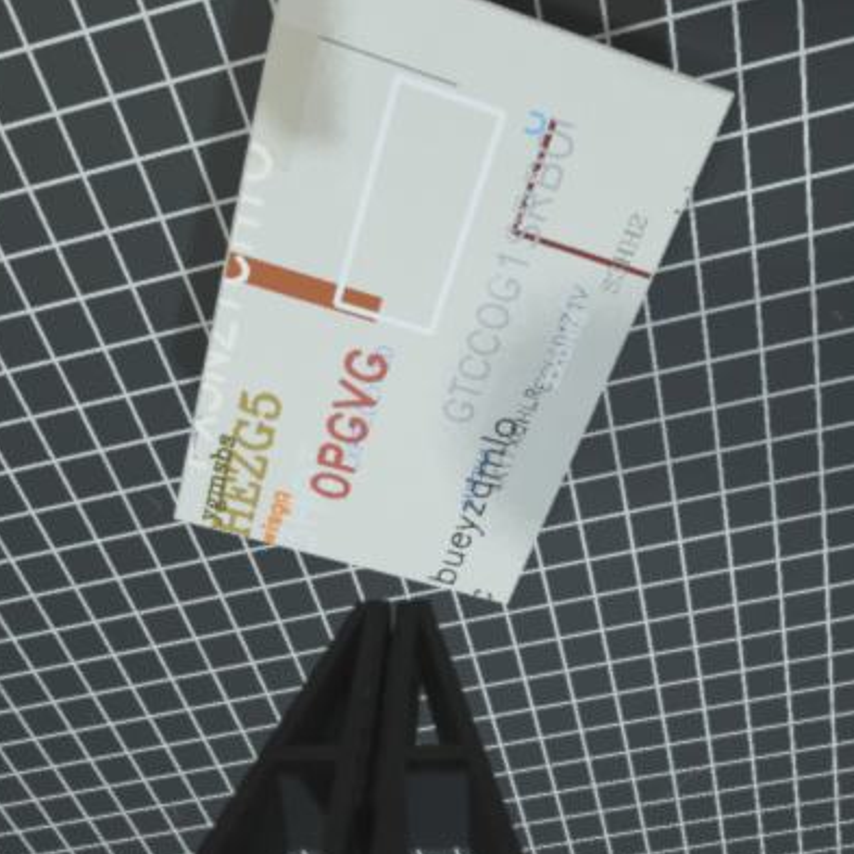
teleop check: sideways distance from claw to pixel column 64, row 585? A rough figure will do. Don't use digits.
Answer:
one hundred thirty-three millimetres left
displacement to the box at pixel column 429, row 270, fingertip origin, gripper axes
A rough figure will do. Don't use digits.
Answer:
one millimetre right / twenty-four millimetres up / ninety-seven millimetres forward
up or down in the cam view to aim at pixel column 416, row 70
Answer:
up
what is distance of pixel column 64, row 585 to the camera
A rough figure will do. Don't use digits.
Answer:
two hundred ninety millimetres
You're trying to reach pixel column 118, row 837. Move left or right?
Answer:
left
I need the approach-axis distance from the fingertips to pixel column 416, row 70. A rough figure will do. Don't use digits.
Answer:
ninety-five millimetres
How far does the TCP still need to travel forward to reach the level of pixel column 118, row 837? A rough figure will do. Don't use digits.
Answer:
one hundred sixty-four millimetres
